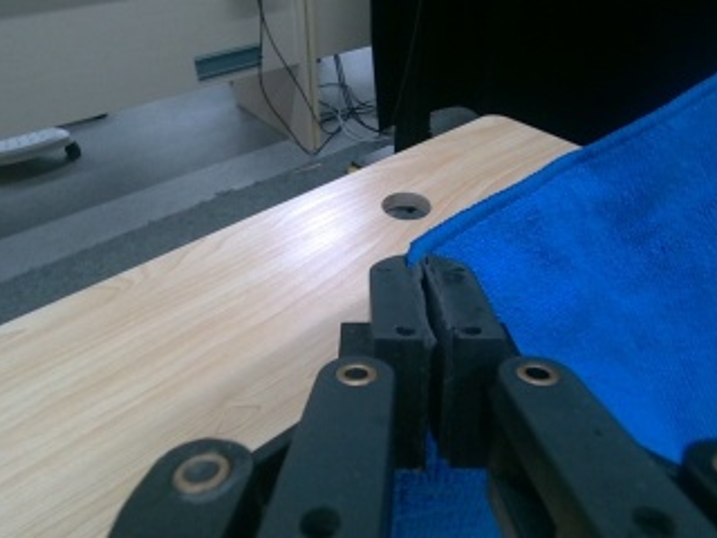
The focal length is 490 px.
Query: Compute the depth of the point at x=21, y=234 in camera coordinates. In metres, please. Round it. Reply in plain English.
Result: That's 1.4 metres.
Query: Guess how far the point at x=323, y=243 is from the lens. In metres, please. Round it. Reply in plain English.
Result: Approximately 0.4 metres.
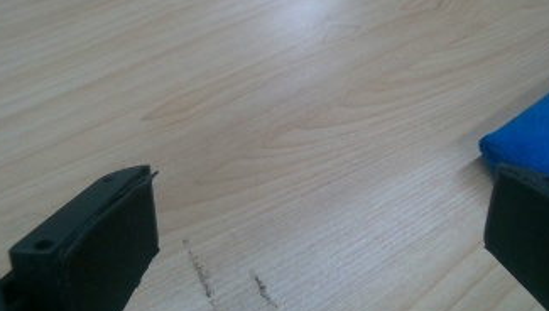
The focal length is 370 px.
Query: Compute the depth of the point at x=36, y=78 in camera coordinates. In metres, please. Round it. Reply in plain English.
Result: That's 0.2 metres.
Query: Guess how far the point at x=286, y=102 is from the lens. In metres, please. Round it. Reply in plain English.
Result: Approximately 0.2 metres.
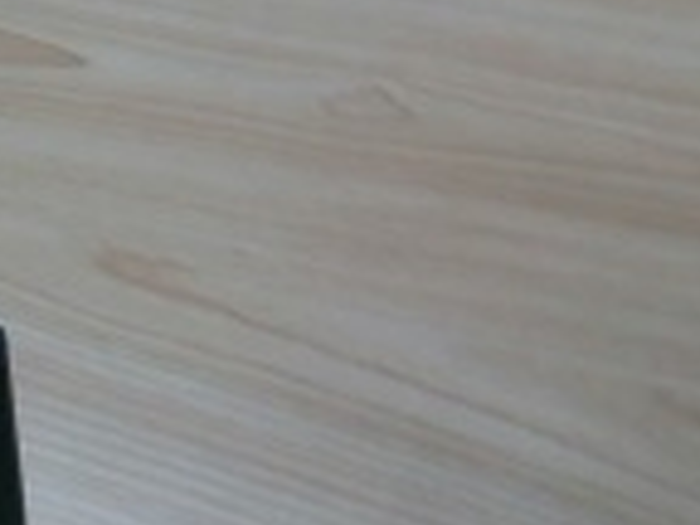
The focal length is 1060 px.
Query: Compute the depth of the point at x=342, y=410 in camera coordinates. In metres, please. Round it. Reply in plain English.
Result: That's 0.2 metres.
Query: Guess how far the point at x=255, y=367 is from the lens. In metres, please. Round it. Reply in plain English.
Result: Approximately 0.2 metres.
